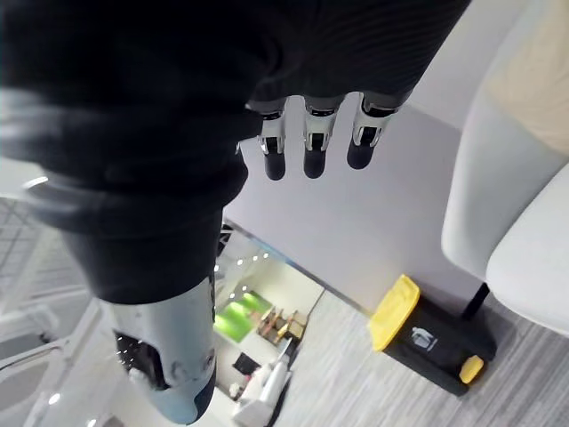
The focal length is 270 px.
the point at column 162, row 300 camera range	9.1 centimetres
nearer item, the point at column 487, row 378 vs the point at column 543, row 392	the point at column 543, row 392
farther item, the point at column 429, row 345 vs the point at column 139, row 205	the point at column 429, row 345
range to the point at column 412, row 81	6.5 centimetres
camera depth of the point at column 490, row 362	108.4 centimetres
